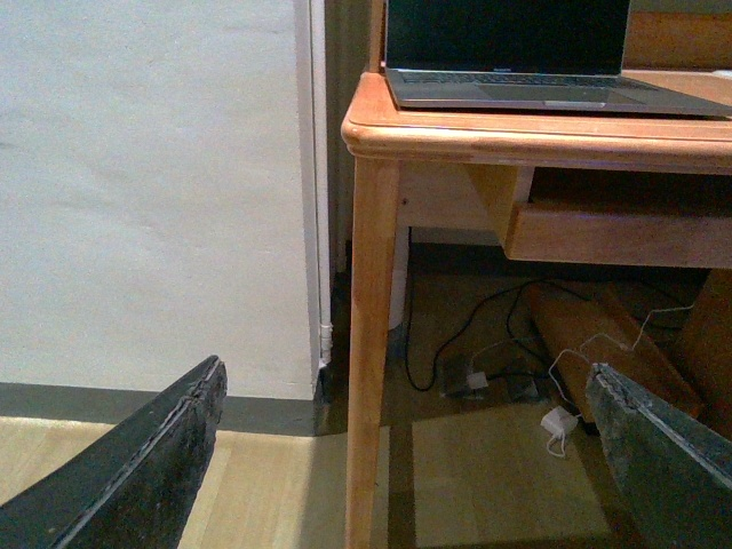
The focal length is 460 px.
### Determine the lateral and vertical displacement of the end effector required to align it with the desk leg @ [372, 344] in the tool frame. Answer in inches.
left 0.1 inches and down 8.6 inches

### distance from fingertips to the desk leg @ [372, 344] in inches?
14.4 inches

